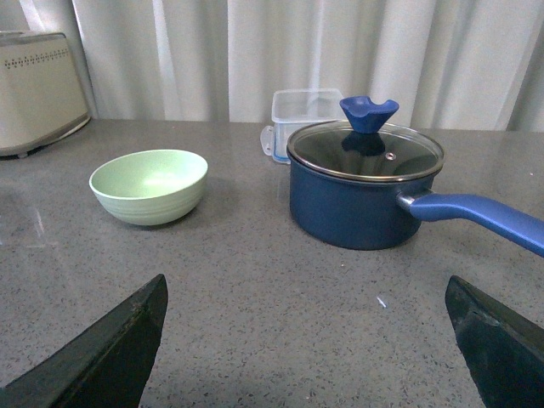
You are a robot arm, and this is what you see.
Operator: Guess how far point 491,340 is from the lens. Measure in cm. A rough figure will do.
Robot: 8 cm
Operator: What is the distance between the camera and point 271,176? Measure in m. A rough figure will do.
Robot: 0.52 m
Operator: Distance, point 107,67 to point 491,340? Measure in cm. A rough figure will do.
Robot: 81 cm
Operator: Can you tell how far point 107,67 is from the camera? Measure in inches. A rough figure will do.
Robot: 28 in
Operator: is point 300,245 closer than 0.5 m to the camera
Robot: yes
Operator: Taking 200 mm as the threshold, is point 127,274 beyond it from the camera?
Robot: yes
